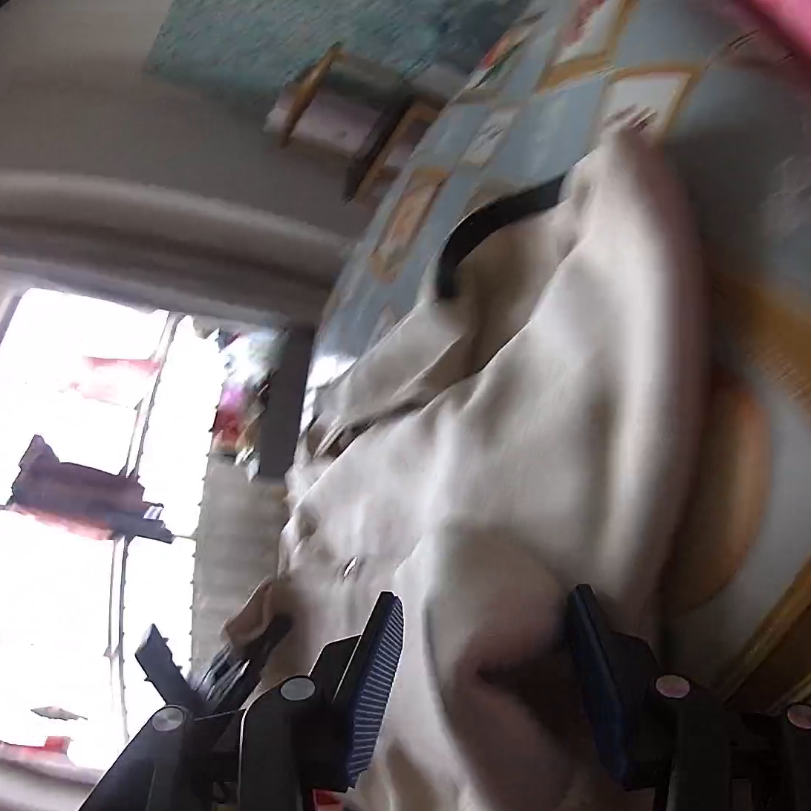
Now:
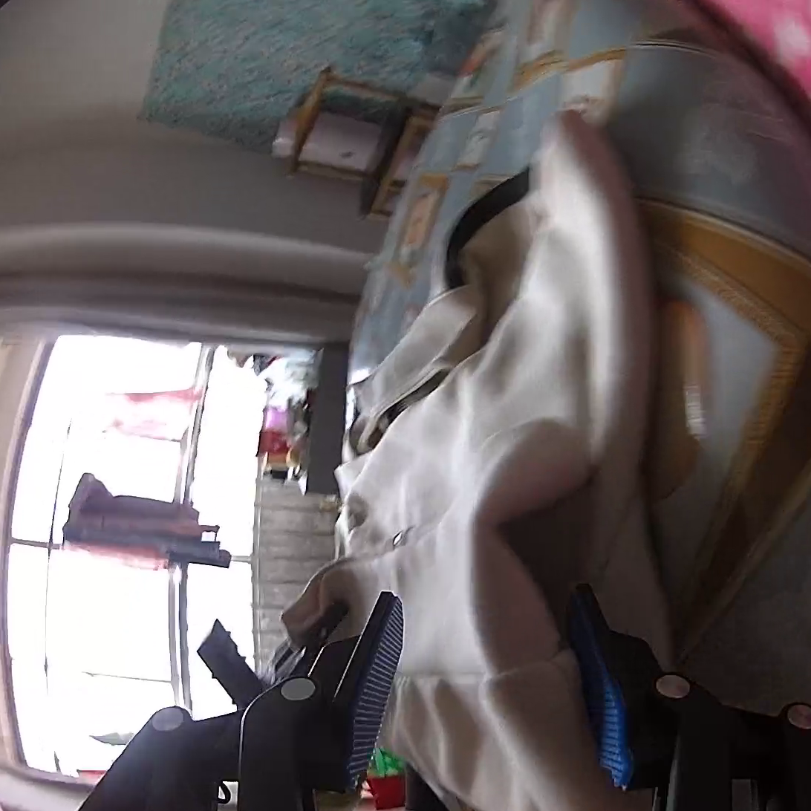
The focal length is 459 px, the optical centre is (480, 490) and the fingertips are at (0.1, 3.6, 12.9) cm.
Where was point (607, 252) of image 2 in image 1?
[653, 304]
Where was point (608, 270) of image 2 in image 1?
[651, 326]
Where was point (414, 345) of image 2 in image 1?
[390, 357]
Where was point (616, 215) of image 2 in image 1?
[672, 261]
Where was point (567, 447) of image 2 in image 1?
[569, 537]
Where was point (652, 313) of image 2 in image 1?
[703, 394]
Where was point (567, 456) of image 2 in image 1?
[568, 548]
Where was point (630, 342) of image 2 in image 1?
[669, 423]
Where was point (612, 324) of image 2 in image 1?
[647, 395]
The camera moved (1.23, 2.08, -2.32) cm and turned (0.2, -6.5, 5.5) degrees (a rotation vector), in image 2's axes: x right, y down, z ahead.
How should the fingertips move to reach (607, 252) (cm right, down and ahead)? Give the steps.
Match in image 1: (653, 304)
Lens distortion: large, but it mostly cancels out here
With the camera's turn undone = (653, 304) rotated by (-0.2, 6.5, -5.5) degrees = (695, 278)
Parallax in x = 695 - 607 = 88 px
Pixels from centre = 695 - 480 = 215 px
Depth = (focal length × move right - pixels from centre × move ahead) / parallax = (459 × 1.23 - 215 × (-2.32)) / 88 = (564.57 - (-498.8)) / 88 = 1063.37 / 88 = 12.1 cm
Right of the camera ≈ 3.8 cm
Down from the camera ≈ -7.2 cm
Offset = (right, down, depth) - fingertips = (3.8, -7.2, 12.1) - (0.1, 3.6, 12.9) = (3.7, -10.8, -0.8) cm
Between the fingers? no
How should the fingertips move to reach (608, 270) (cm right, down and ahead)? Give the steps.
Match in image 1: (651, 326)
Lens distortion: large, but it mostly cancels out here
With the camera's turn undone = (651, 326) rotated by (-0.2, 6.5, -5.5) degrees = (695, 301)
Parallax in x = 695 - 608 = 87 px
Pixels from centre = 695 - 480 = 215 px
Depth = (focal length × move right - pixels from centre × move ahead) / parallax = (459 × 1.23 - 215 × (-2.32)) / 87 = (564.57 - (-498.8)) / 87 = 1063.37 / 87 = 12.2 cm
Right of the camera ≈ 3.8 cm
Down from the camera ≈ -6.6 cm
Offset = (right, down, depth) - fingertips = (3.8, -6.6, 12.2) - (0.1, 3.6, 12.9) = (3.7, -10.2, -0.7) cm
Between the fingers? no
